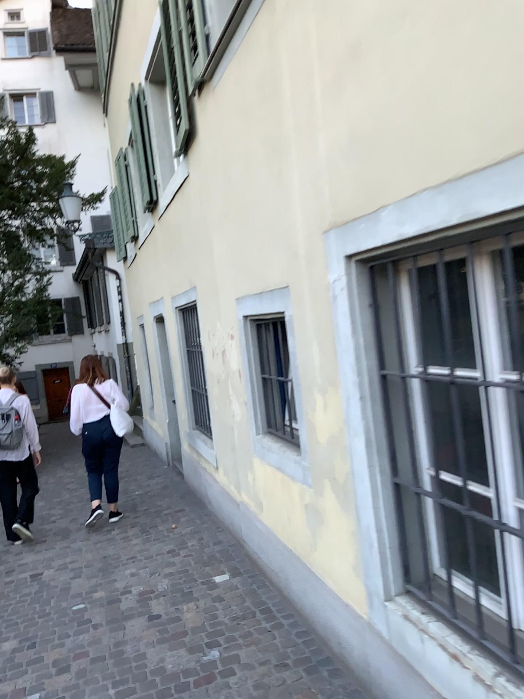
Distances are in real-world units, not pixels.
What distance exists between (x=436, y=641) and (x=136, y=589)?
249 cm

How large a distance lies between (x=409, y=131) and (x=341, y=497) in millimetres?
1540

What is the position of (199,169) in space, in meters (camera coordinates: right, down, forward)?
(-0.47, -1.31, 4.41)

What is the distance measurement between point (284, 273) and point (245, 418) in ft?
4.73

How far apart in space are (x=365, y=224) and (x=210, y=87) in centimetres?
227

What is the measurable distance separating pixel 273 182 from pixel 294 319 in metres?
0.69

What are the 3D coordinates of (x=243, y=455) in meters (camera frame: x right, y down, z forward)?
(-0.13, 0.82, 4.18)

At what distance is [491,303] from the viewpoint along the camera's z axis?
1.77 meters

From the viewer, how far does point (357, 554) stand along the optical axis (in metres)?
2.43

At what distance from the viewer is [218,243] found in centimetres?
405

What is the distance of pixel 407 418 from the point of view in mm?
2234

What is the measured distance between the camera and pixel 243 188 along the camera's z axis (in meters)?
3.38

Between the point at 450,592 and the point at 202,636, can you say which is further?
the point at 202,636

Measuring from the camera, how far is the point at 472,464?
2004 millimetres

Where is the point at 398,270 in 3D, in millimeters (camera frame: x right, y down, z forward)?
(524, -272, 2211)

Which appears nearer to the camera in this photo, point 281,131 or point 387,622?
point 387,622

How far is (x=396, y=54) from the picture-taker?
68.0 inches

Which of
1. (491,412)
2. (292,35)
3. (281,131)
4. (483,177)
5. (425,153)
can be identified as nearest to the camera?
(483,177)

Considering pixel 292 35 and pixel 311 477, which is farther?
pixel 311 477

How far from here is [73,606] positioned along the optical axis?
12.4 ft

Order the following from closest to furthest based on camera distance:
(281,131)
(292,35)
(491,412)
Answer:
(491,412), (292,35), (281,131)

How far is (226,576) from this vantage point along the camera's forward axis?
12.9 feet

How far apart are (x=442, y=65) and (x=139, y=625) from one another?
127 inches
